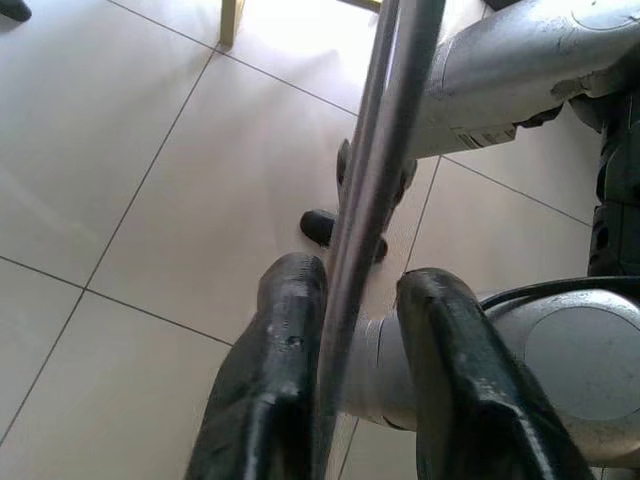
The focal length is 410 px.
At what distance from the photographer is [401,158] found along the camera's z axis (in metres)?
0.073

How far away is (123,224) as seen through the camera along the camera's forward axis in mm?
721

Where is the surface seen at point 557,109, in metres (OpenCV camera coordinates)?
(0.167, -0.093, 0.285)

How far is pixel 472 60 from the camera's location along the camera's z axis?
293 mm

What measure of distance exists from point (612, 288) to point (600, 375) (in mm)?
44

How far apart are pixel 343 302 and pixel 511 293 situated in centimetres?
16.0

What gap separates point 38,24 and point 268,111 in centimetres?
47.7

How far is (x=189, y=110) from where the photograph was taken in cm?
79.2

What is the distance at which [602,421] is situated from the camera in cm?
17.3

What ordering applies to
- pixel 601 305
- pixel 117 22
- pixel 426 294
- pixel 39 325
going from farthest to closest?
1. pixel 117 22
2. pixel 39 325
3. pixel 601 305
4. pixel 426 294

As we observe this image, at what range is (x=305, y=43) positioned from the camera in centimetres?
86.5

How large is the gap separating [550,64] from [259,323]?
0.275 m

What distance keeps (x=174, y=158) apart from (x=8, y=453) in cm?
54.5

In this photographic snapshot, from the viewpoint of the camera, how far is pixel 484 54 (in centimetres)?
28.5

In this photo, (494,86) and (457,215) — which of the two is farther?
(457,215)

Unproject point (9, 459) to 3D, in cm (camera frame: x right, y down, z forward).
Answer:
(-47.9, 33.6, 60.8)

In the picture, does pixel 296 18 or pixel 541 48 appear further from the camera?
pixel 296 18

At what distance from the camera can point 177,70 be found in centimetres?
80.2

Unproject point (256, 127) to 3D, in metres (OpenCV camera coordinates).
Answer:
(-0.136, -0.226, 0.811)

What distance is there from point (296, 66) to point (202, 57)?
193 mm

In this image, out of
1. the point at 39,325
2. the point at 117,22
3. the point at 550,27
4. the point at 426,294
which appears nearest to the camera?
the point at 426,294

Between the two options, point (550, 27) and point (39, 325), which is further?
point (39, 325)

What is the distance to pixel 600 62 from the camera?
24.1 cm
